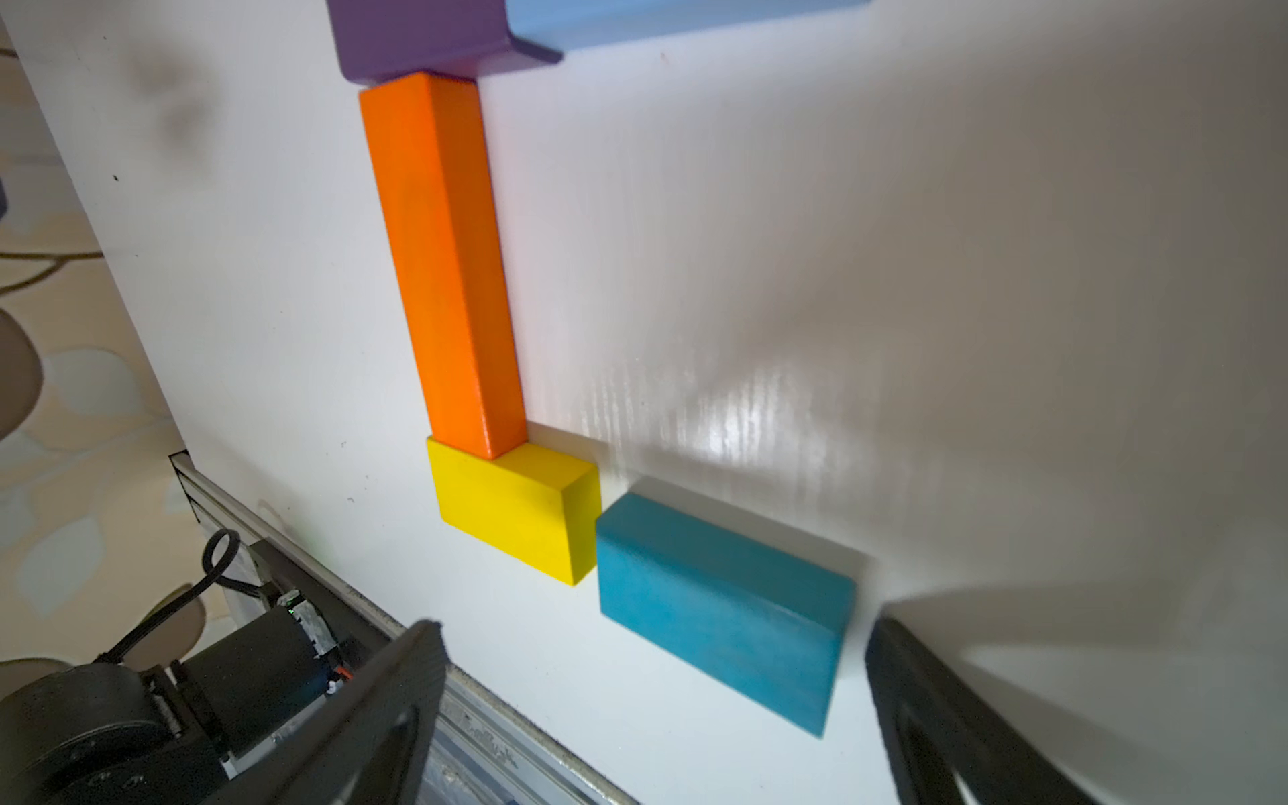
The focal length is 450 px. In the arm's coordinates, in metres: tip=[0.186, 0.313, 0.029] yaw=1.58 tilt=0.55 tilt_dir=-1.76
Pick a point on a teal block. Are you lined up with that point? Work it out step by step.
Teal block: at (718, 606)
Where the gripper would land: (674, 619)
Gap right in the image ≈ 0.010 m
Gap up in the image ≈ 0.009 m
Image right, in the arm's axes = (cos(yaw), sin(yaw)) = (cos(1.58), sin(1.58)) = (-0.009, 1.000)
Image up, in the arm's axes = (-sin(yaw), cos(yaw)) = (-1.000, -0.009)
Move = gap right × image right + gap up × image up = 0.010 × (-0.009, 1.000) + 0.009 × (-1.000, -0.009) = (-0.009, 0.010) m
New position = tip + move = (0.186, 0.313) + (-0.009, 0.010) = (0.177, 0.323) m
Length of the move = √((-0.009)² + 0.010²) = 0.013 m
Lined up (within 0.02 m)? 0.013 < 0.02, so yes
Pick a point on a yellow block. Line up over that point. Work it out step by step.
Yellow block: at (515, 508)
Where the gripper would land: (674, 619)
Gap right in the image ≈ -0.053 m
Gap up in the image ≈ 0.008 m
Image right, in the arm's axes = (cos(yaw), sin(yaw)) = (cos(1.58), sin(1.58)) = (-0.009, 1.000)
Image up, in the arm's axes = (-sin(yaw), cos(yaw)) = (-1.000, -0.009)
Move = gap right × image right + gap up × image up = -0.053 × (-0.009, 1.000) + 0.008 × (-1.000, -0.009) = (-0.008, -0.053) m
New position = tip + move = (0.186, 0.313) + (-0.008, -0.053) = (0.178, 0.260) m
Length of the move = √((-0.008)² + (-0.053)²) = 0.054 m
Lined up before the move (within 0.02 m)? 0.054 ≥ 0.02, so no
